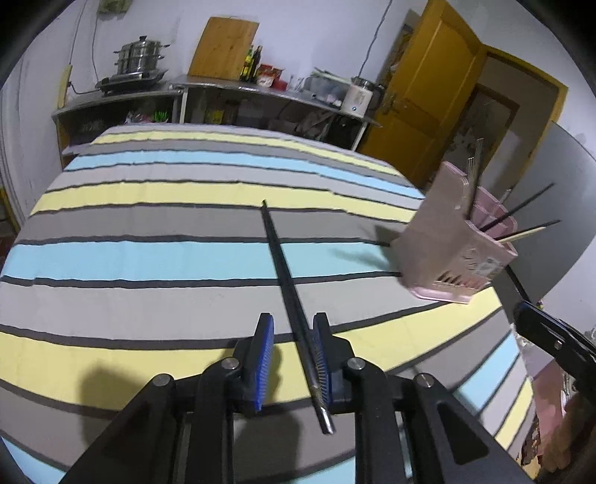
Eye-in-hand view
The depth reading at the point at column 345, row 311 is 7.8 inches.
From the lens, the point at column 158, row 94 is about 26.3 inches away.
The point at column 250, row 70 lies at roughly 39.9 inches from the camera.
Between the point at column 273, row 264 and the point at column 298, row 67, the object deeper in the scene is the point at column 298, row 67.
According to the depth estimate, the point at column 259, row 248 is 8.6 inches from the camera.
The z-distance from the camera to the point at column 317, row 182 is 13.6 inches.
